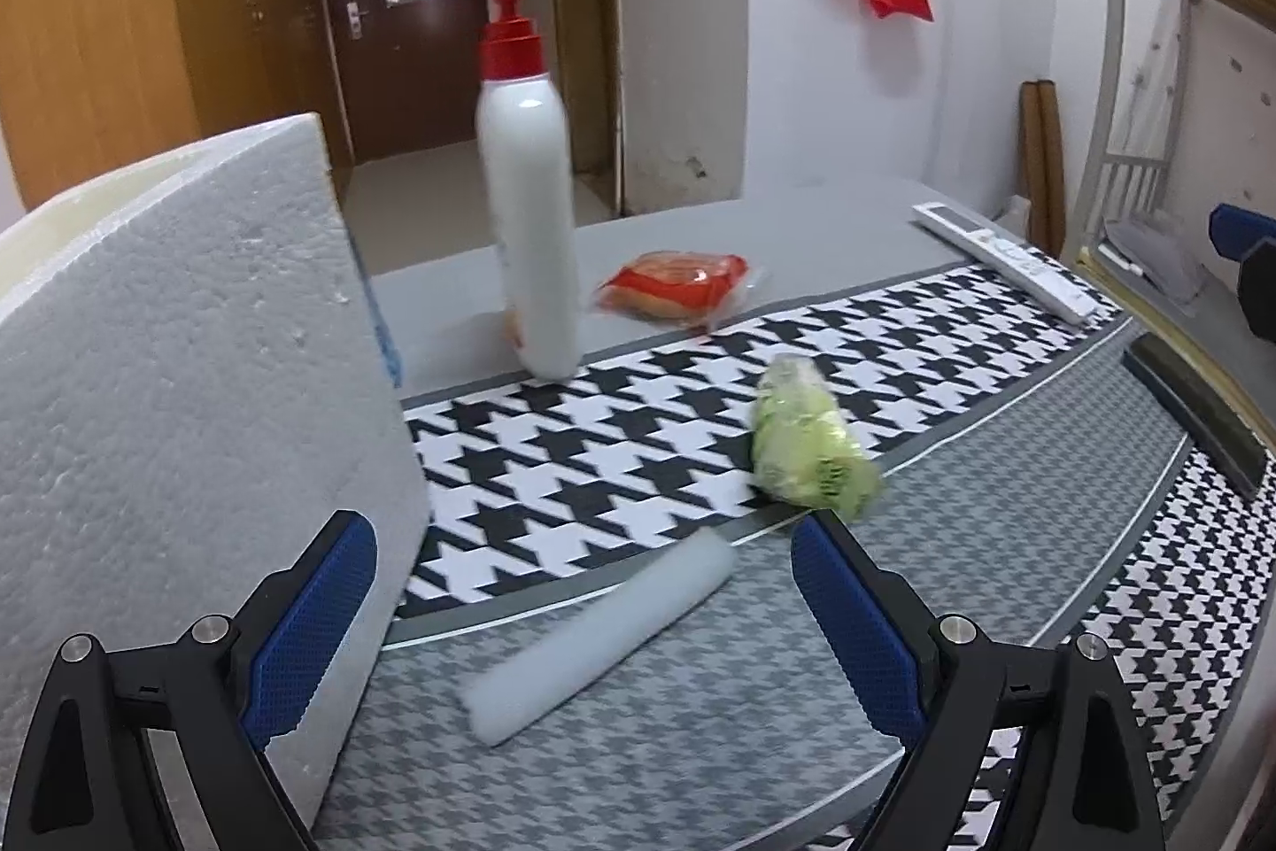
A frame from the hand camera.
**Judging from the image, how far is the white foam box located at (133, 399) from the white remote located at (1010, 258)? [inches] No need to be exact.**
20

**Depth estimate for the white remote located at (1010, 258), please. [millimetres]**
328

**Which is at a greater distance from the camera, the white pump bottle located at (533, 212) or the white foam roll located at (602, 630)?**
white pump bottle

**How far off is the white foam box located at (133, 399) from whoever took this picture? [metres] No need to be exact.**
0.08

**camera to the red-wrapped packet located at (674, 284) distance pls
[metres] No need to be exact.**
0.31

